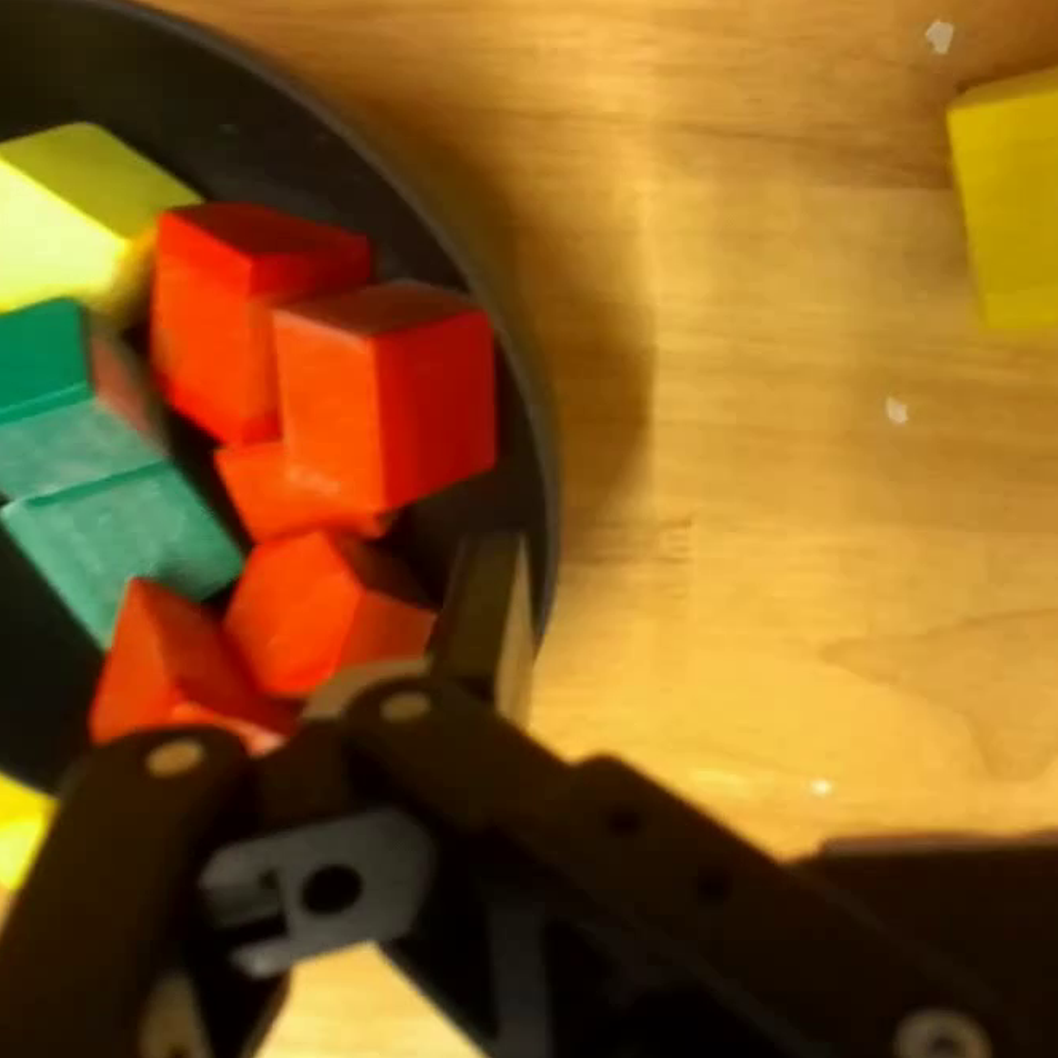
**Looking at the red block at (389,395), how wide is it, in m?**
approx. 0.043m

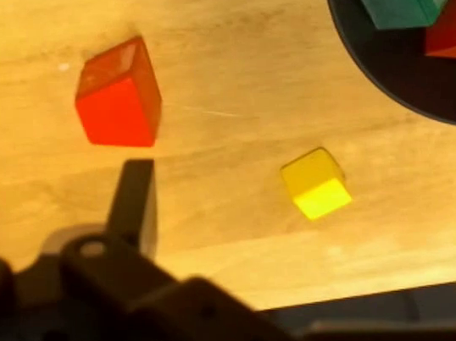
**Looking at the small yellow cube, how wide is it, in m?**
approx. 0.031m

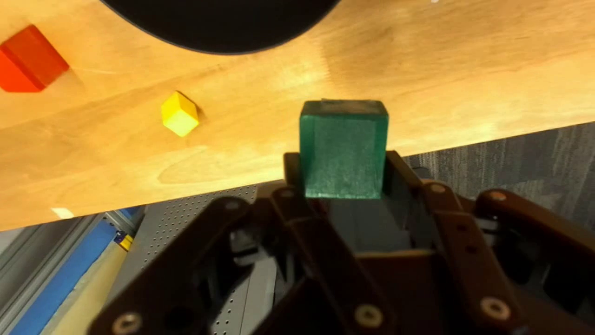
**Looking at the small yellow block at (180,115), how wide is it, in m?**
approx. 0.036m

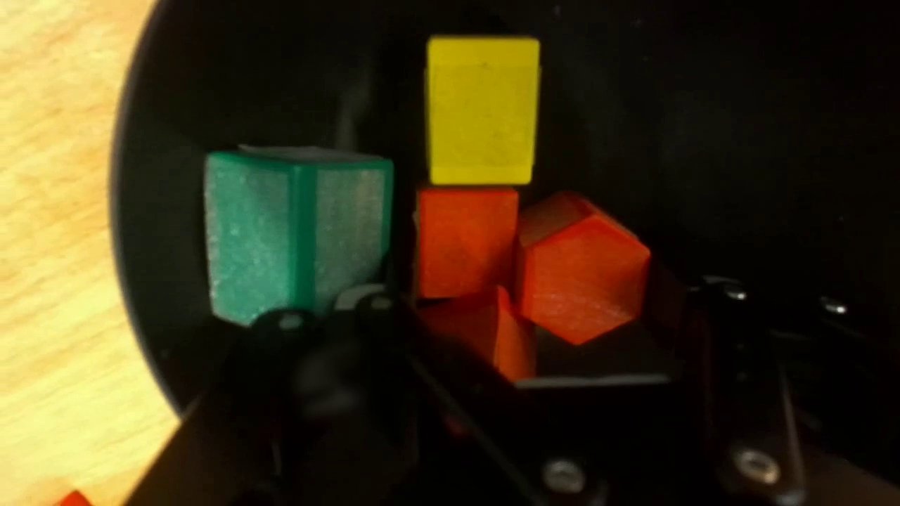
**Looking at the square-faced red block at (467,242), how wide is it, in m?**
approx. 0.028m

